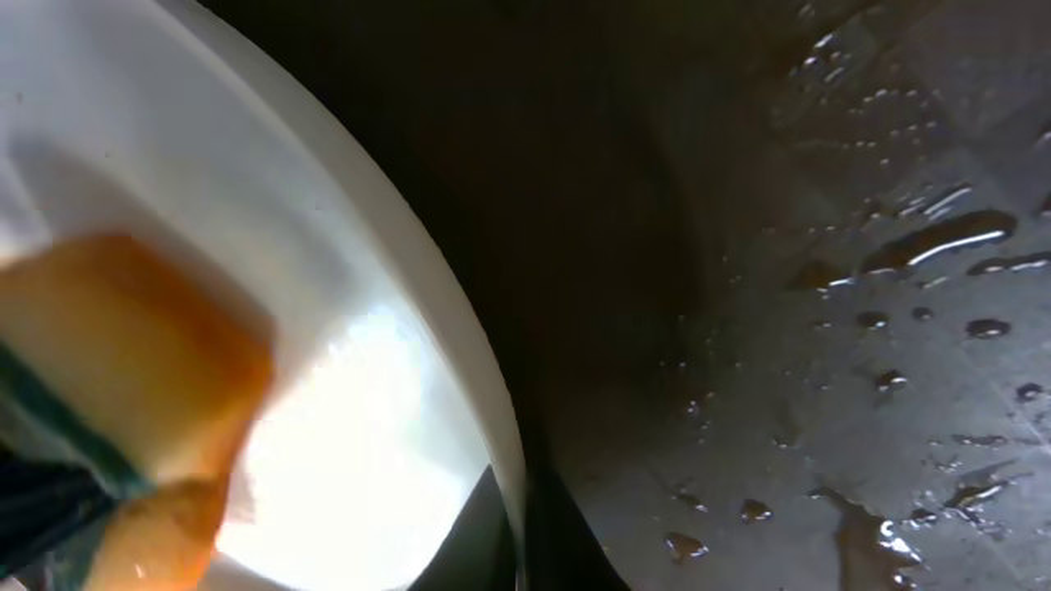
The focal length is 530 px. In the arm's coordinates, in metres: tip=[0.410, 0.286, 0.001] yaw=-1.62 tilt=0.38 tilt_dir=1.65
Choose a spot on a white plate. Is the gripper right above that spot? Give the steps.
White plate: at (169, 142)
Going straight down, the gripper lands at: (533, 462)
Gap right in the image ≈ -0.068 m
Gap up in the image ≈ 0.056 m
Image right, in the arm's axes = (cos(yaw), sin(yaw)) = (cos(-1.62), sin(-1.62)) = (-0.049, -0.999)
Image up, in the arm's axes = (-sin(yaw), cos(yaw)) = (0.999, -0.049)
Move = gap right * image right + gap up * image up = -0.068 * (-0.049, -0.999) + 0.056 * (0.999, -0.049) = (0.059, 0.065) m
Target = tip + move = (0.410, 0.286) + (0.059, 0.065) = (0.469, 0.351) m
Distance to move = sqrt(0.059^2 + 0.065^2) = 0.088 m
Lined up (within 0.02 m)? 0.088 >= 0.02, so no
